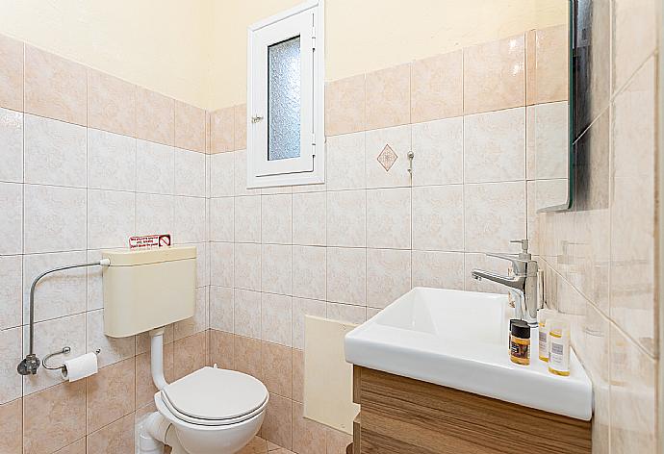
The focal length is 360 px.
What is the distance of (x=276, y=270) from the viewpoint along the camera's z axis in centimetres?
184

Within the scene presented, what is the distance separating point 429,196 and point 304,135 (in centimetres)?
69

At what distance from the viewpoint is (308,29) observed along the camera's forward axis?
1731 mm

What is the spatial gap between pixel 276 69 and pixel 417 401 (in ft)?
5.66

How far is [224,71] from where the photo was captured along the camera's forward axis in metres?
2.05

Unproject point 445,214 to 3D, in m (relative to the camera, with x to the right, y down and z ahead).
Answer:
(0.44, -0.05, 1.41)

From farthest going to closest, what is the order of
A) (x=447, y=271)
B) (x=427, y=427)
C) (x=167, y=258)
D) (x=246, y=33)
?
(x=246, y=33)
(x=167, y=258)
(x=447, y=271)
(x=427, y=427)

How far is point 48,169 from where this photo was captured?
4.50 ft

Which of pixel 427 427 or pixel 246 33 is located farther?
pixel 246 33

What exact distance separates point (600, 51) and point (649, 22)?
0.22 m

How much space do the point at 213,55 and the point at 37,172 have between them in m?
1.18

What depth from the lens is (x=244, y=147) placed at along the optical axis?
1957 mm

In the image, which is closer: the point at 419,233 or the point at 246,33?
the point at 419,233

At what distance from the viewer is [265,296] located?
188 centimetres

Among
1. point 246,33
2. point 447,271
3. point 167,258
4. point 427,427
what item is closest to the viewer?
point 427,427

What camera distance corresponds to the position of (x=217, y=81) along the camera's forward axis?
208cm

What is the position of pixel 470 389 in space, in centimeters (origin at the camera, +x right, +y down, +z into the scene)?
(24, 29, 64)

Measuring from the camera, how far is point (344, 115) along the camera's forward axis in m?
1.65

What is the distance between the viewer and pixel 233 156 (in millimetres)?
2002

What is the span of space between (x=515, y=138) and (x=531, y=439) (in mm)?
1011

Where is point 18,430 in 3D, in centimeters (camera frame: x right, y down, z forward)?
(-112, 73, 128)

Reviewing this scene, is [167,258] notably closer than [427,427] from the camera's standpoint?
No

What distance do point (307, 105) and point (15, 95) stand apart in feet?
3.67
